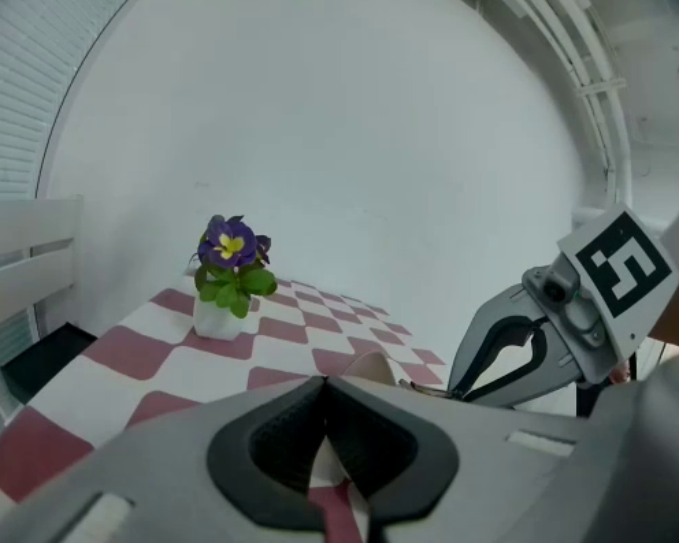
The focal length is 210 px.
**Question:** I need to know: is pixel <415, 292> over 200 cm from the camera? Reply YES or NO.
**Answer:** NO.

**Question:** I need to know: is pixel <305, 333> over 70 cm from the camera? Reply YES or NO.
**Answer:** NO.

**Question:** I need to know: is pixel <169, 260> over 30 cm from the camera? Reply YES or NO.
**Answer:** YES.

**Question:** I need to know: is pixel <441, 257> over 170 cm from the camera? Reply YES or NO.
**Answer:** NO.

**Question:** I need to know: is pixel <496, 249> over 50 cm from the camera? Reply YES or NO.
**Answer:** YES.

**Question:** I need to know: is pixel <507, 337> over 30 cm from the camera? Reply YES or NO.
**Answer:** NO.

